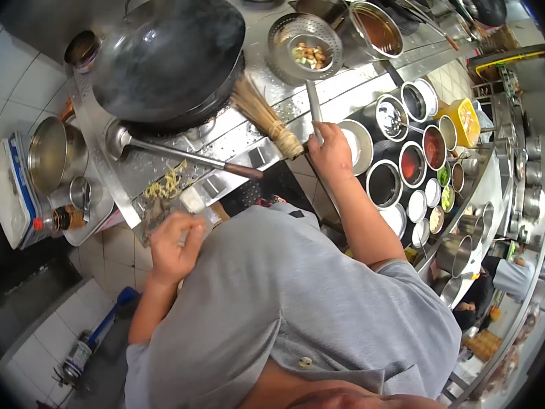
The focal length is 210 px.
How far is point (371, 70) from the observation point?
66.5cm

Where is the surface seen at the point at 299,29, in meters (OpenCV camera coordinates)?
(0.096, -0.579, 0.510)

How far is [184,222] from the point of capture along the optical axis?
0.280 metres

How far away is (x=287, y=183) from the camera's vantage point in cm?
139.7

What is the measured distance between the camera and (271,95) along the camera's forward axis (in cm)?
60.8

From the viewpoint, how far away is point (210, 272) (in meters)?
0.276

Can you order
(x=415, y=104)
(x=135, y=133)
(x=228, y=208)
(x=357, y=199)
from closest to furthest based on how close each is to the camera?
1. (x=357, y=199)
2. (x=135, y=133)
3. (x=415, y=104)
4. (x=228, y=208)

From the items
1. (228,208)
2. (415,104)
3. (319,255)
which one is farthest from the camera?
(228,208)

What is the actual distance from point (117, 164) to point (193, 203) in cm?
31.2

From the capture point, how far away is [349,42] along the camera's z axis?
1.622 ft

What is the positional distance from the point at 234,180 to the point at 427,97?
882 millimetres

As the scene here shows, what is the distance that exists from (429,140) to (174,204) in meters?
0.969

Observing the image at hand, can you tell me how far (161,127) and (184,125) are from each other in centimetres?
7.6

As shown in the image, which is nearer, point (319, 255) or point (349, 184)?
point (319, 255)

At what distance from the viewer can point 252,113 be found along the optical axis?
541 mm

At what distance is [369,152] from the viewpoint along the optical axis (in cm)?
60.2

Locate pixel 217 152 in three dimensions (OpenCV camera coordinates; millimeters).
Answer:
(-165, -156, 603)

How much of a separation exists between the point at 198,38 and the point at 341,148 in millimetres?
490

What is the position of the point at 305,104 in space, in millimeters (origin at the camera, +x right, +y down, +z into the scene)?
(113, -334, 641)

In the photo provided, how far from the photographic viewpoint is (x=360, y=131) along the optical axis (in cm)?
61.0

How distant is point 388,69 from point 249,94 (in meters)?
0.601

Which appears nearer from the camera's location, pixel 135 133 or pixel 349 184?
pixel 349 184

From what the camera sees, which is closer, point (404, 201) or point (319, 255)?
point (319, 255)
